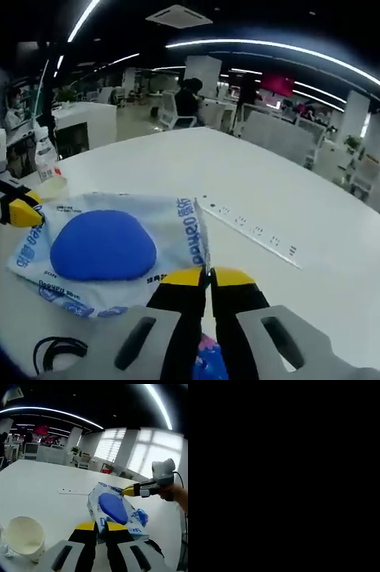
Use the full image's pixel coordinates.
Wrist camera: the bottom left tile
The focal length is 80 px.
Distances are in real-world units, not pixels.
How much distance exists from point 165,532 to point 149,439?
2863mm

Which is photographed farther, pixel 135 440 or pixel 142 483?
pixel 135 440

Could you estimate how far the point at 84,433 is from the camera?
593.6 centimetres

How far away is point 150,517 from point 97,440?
5150mm

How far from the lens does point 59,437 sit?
5.029 m

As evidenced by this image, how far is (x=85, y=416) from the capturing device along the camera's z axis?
11.211ft

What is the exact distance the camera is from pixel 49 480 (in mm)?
449

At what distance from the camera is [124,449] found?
3002 millimetres

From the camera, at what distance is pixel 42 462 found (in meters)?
0.762

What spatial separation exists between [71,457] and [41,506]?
10.077ft

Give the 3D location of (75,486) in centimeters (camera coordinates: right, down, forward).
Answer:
(-11.1, 4.8, 49.5)

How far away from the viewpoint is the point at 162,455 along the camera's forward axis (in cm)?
168.7

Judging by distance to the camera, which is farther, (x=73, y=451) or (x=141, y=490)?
(x=73, y=451)

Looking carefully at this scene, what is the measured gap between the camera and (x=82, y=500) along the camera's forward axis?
0.369 meters

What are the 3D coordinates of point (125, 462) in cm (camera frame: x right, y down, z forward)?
(115.2, -58.7, 288.0)

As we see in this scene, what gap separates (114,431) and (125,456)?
1.739 metres
